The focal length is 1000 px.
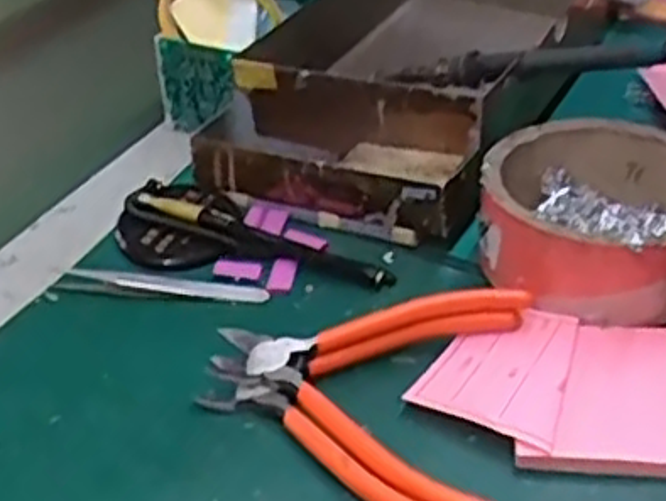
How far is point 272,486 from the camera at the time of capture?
414mm

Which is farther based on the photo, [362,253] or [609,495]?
[362,253]

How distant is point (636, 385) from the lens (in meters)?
0.436

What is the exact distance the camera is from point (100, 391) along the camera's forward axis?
460 millimetres

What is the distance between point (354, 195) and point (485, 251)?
0.080 meters

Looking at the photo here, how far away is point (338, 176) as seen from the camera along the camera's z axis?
0.540 meters

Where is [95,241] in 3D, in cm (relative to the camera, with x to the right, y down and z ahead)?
(-12.8, -0.5, 54.4)

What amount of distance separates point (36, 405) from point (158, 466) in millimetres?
71

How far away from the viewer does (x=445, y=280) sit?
522 millimetres

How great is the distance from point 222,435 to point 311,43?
33.1 centimetres

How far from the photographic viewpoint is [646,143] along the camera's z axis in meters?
0.526

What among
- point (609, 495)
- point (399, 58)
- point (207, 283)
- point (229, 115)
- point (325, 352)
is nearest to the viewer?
point (609, 495)

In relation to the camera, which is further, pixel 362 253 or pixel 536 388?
pixel 362 253

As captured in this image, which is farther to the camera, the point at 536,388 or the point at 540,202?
the point at 540,202

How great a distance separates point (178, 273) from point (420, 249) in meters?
0.128

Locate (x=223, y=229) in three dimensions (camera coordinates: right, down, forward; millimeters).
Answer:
(-59, -11, 538)

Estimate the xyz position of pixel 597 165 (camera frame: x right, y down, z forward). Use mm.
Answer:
(146, -47, 542)

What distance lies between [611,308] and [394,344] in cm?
10.4

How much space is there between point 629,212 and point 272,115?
0.696 feet

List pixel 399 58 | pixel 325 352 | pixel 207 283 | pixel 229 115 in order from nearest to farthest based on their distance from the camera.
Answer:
pixel 325 352, pixel 207 283, pixel 229 115, pixel 399 58

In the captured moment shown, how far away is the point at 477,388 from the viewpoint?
1.436ft

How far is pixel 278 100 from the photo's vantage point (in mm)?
578

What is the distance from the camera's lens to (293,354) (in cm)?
45.0
